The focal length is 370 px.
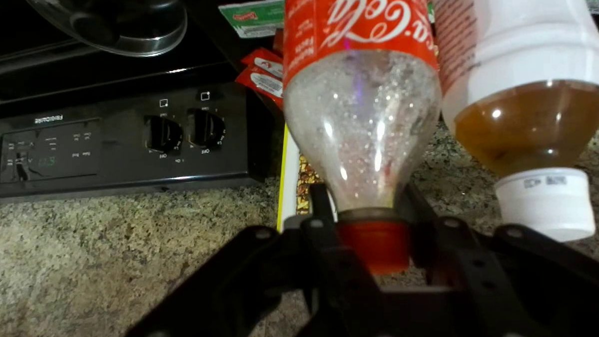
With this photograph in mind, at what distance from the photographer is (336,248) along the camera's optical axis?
105 mm

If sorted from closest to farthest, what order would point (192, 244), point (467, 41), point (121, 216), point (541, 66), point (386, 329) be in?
point (386, 329)
point (541, 66)
point (467, 41)
point (192, 244)
point (121, 216)

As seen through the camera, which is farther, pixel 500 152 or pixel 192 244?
pixel 192 244

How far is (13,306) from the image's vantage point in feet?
2.127

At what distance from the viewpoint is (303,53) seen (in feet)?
0.522

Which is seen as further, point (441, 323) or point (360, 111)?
point (360, 111)

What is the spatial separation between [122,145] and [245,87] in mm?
225

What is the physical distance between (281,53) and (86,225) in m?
0.533

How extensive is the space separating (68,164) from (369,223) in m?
0.630

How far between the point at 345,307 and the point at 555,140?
11.5 cm

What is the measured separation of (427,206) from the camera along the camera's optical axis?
0.475 ft

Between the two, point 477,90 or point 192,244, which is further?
point 192,244

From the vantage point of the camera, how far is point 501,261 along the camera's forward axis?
0.382 feet

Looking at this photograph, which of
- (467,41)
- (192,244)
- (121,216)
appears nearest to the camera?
(467,41)

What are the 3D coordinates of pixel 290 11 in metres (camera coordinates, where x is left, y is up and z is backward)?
(0.004, 0.076, -0.178)

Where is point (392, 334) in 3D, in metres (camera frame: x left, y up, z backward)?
(-0.018, -0.032, -0.071)

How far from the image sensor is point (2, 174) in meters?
0.660

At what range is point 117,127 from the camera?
592 millimetres

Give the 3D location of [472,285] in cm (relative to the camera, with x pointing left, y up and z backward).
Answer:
(-4.2, -2.9, -9.0)

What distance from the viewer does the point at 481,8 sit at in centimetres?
16.0

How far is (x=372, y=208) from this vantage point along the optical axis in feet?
0.479

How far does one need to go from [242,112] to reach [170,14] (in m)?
0.176

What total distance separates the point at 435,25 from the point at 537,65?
0.064m
